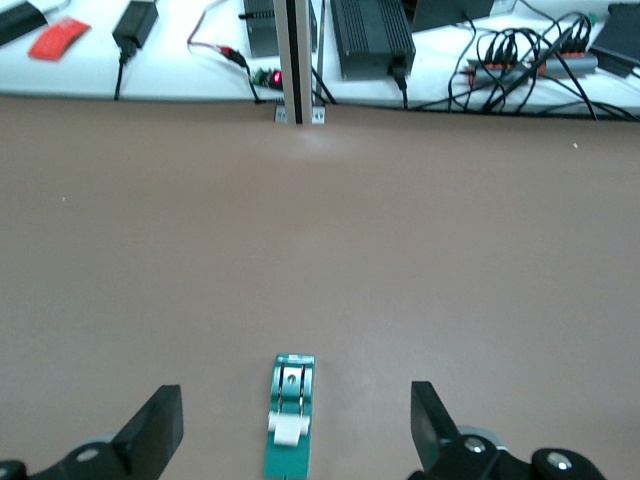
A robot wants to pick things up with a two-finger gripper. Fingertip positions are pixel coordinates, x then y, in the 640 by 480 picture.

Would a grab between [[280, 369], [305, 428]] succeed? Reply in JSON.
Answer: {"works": false, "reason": "too_narrow"}

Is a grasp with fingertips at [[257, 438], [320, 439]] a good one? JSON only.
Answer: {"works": true}

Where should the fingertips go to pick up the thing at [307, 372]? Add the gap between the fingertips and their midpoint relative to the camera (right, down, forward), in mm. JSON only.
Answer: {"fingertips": [[262, 395], [322, 399]], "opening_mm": 63, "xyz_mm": [-32, 159, 401]}

